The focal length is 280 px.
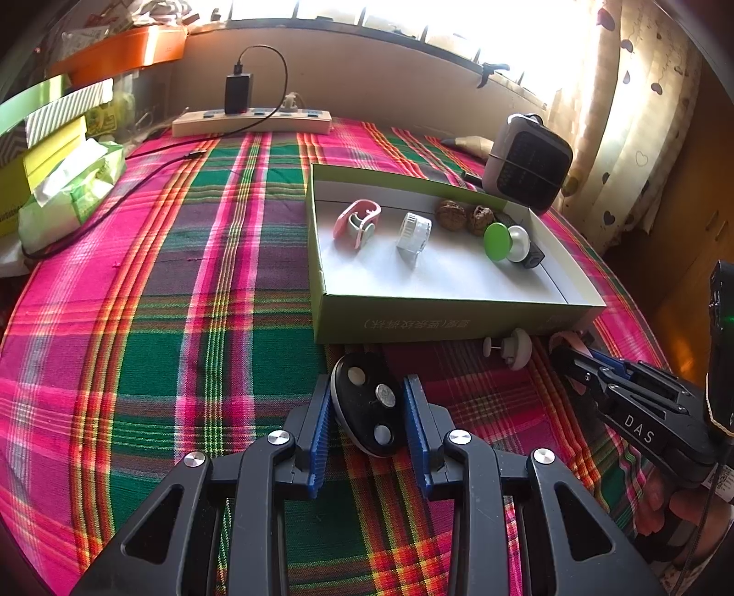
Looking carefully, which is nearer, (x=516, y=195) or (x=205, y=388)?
(x=205, y=388)

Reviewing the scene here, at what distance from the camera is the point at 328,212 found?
0.212 metres

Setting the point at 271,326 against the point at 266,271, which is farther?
the point at 266,271

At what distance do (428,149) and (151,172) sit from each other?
1.413ft

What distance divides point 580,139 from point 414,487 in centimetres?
64.4

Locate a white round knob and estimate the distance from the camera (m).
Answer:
[514,349], 0.148 m

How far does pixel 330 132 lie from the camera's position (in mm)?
377

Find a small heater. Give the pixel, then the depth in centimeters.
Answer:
(528, 165), 28.9 centimeters

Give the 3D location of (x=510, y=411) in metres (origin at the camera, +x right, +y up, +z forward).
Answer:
(0.082, -0.057, 0.139)

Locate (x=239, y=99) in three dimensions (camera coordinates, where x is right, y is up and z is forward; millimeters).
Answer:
(-188, 315, 300)

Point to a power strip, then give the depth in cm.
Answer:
(251, 117), 31.3 cm

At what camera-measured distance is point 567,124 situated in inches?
15.84

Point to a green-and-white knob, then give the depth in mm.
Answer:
(505, 241), 210 mm

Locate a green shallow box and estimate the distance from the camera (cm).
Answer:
[441,317], 13.4 cm

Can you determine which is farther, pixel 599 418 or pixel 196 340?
pixel 599 418

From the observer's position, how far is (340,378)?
0.352 ft

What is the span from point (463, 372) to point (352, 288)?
0.081 metres

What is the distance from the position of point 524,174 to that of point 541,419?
1.019 feet

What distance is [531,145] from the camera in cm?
26.9

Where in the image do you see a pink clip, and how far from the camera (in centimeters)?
(357, 221), 19.5 centimeters

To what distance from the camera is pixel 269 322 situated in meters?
0.141

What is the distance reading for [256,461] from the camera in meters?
0.065

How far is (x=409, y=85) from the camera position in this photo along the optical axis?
18.08 inches
